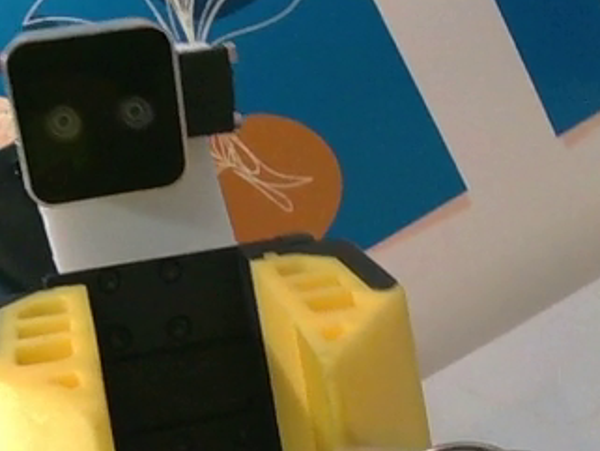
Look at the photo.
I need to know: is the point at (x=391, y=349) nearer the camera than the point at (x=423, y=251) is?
yes
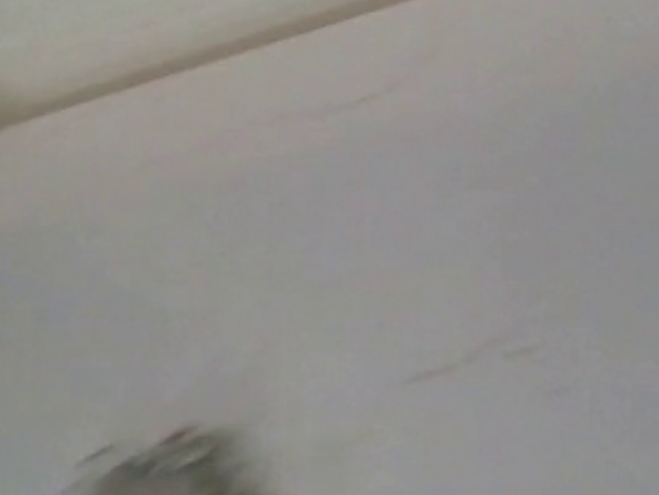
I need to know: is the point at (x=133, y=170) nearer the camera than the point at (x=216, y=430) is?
no
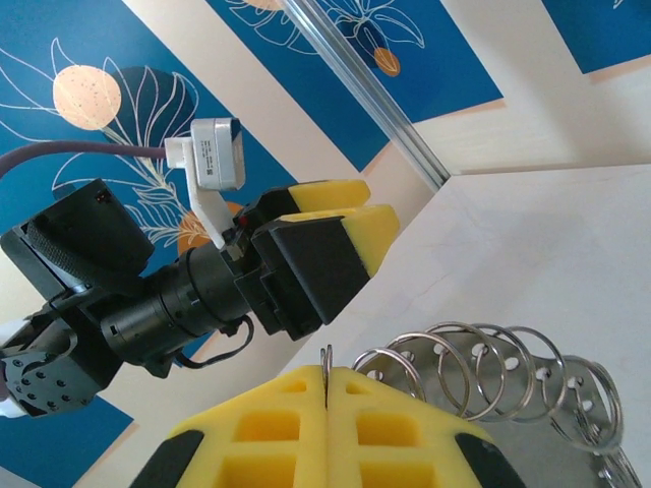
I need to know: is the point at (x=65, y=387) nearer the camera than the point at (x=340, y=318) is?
yes
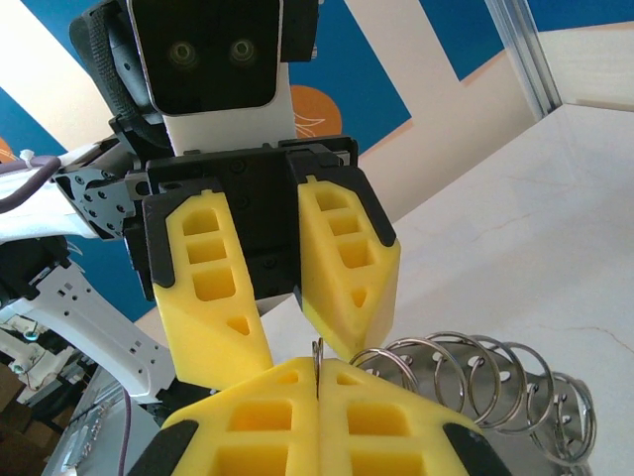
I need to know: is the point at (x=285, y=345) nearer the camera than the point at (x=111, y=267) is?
yes
